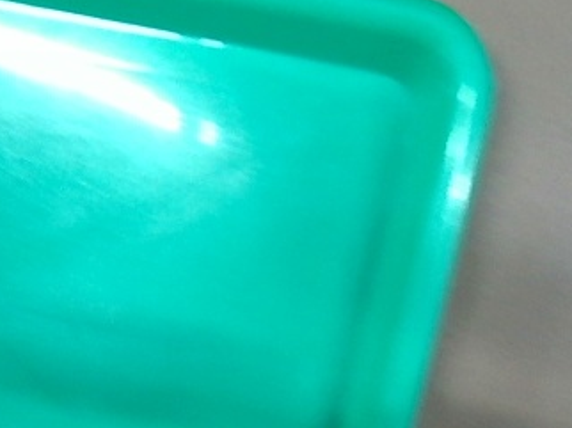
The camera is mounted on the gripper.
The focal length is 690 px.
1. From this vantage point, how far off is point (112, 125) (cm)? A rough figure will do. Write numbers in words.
Twenty-four centimetres
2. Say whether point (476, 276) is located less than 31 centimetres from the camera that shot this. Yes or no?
Yes
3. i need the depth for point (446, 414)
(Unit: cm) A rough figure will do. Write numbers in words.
Twenty-four centimetres
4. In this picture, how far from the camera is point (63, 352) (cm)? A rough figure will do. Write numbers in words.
Twenty-five centimetres
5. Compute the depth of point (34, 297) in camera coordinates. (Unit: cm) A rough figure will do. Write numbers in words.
Twenty-five centimetres
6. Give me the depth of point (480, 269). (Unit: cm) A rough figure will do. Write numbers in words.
Twenty-four centimetres
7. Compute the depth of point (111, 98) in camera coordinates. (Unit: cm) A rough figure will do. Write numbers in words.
Twenty-four centimetres
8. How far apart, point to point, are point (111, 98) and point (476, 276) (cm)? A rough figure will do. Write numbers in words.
Fourteen centimetres
